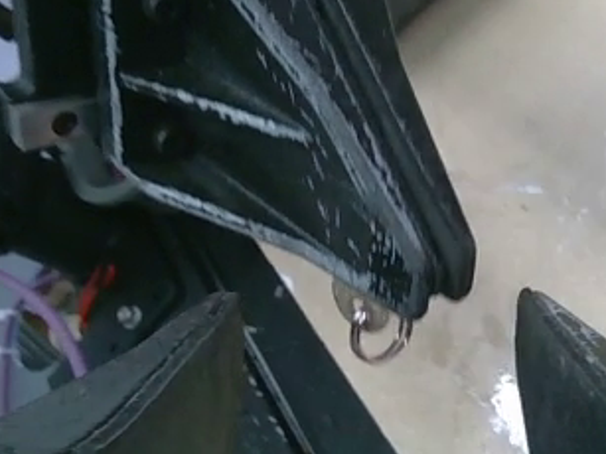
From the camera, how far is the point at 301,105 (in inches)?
5.51

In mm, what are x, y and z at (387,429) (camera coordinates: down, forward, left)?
(88, 336, -37)

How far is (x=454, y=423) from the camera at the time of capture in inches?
12.44

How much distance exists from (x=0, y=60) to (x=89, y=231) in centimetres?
14.7

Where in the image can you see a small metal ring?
(370, 332)

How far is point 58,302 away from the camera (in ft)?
1.750

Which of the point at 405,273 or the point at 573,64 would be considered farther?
the point at 573,64

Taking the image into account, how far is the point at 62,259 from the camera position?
1.617 feet

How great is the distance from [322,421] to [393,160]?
0.251 m

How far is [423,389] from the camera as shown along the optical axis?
1.089 feet

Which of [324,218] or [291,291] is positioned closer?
[324,218]

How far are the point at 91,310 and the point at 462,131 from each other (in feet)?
0.868

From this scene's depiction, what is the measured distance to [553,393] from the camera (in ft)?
0.362

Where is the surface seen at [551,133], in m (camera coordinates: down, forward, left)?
(-0.042, 0.337, -0.111)

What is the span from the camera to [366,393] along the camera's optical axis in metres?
0.352

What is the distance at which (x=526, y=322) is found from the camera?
0.133m

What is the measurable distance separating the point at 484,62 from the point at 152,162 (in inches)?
9.87

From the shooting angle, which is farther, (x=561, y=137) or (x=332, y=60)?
(x=561, y=137)
